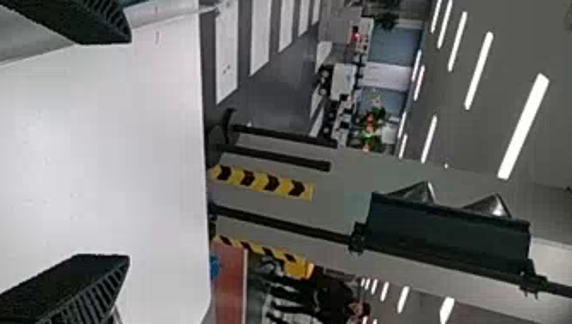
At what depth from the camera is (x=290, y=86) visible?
5.105 metres

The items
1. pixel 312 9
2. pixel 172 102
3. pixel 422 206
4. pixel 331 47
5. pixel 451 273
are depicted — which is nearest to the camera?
pixel 172 102

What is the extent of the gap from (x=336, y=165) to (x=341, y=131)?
7.287m

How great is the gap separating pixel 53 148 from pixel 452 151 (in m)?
6.977

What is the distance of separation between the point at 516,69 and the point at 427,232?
3648mm

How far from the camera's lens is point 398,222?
1.843m

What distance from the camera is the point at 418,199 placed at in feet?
6.473

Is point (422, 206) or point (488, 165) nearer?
point (422, 206)

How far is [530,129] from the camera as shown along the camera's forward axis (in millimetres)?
3820

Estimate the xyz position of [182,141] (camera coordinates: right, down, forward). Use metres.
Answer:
(-0.196, -0.039, 0.694)

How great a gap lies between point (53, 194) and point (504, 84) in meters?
5.422

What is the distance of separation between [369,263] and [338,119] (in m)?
7.680

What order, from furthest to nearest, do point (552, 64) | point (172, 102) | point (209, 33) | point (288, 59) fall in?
point (288, 59), point (552, 64), point (209, 33), point (172, 102)

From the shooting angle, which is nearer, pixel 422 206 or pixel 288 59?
pixel 422 206

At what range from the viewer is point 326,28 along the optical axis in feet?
21.179

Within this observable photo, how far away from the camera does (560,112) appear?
3.311 metres

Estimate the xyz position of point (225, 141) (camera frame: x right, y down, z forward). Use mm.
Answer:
(-492, -168, 2974)

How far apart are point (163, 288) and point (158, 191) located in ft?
0.730

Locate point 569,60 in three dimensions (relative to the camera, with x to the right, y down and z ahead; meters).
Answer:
(2.485, -0.892, 3.322)

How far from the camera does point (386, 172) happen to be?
299.9 cm

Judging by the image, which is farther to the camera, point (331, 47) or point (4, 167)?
point (331, 47)

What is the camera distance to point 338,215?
8.971 feet

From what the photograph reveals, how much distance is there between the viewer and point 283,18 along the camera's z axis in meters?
4.044
